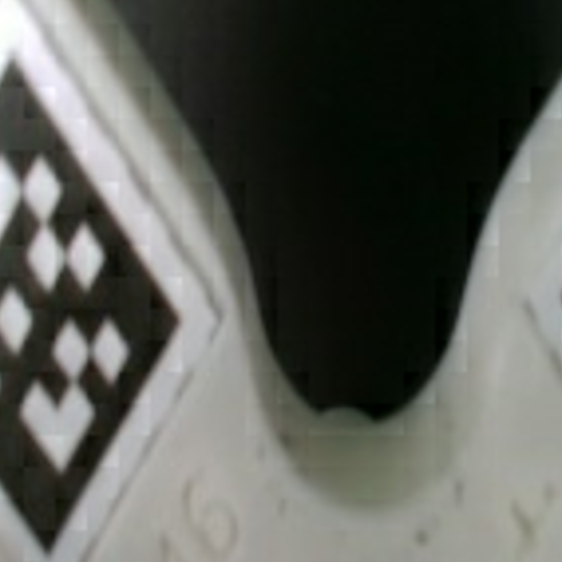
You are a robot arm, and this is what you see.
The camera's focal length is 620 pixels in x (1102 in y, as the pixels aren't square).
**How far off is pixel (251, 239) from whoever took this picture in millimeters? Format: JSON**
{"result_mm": 105}

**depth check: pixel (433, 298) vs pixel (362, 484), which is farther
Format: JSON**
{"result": "pixel (433, 298)"}

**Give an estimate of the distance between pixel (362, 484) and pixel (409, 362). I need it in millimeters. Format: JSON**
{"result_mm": 41}

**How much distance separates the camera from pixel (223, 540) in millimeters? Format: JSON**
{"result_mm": 66}

